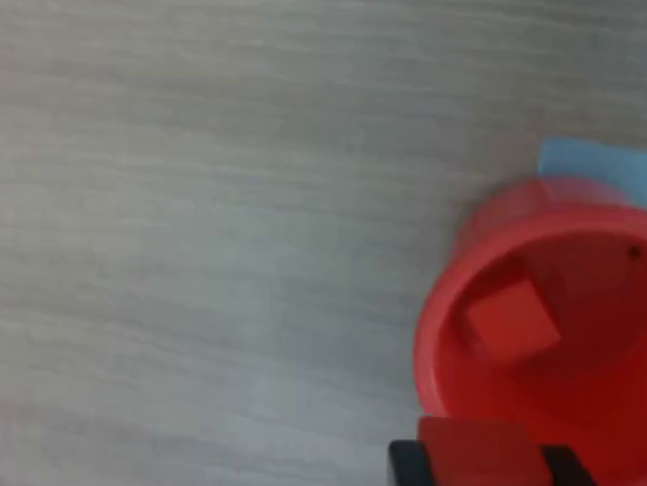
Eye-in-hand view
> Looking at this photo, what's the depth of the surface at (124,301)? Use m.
0.313 meters
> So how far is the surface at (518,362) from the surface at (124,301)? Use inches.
6.6 inches
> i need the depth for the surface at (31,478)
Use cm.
35.6 centimeters
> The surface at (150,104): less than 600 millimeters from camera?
Yes
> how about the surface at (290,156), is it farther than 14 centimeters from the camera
Yes
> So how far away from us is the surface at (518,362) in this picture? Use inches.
11.0 inches
